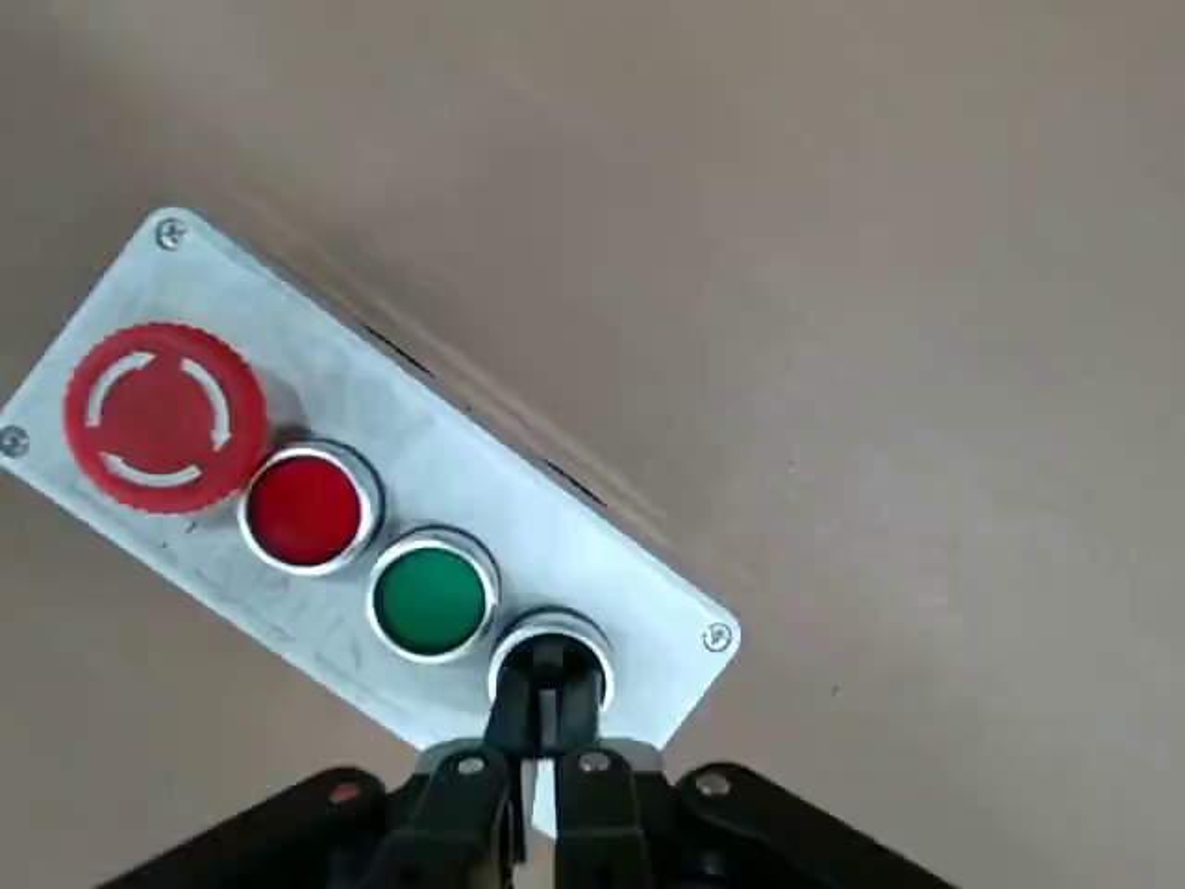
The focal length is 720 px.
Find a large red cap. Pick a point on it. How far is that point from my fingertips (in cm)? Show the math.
Where the fingertips would meet: at (555, 699), depth: about 15.6 cm
Large red cap: at (158, 417), depth: about 14.0 cm
Forward = object depth - fingertip depth = 14.0 - 15.6 = -1.6 cm
Right of the fingertips: about -7.8 cm
Down from the fingertips: about -6.1 cm
Total distance = sqrt(forward^2 + right^2 + down^2) = sqrt((-1.6)^2 + (-7.8)^2 + (-6.1)^2) = 10.0 cm
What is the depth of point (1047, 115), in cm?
23.3
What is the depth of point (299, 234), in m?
0.220
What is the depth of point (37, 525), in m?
0.222
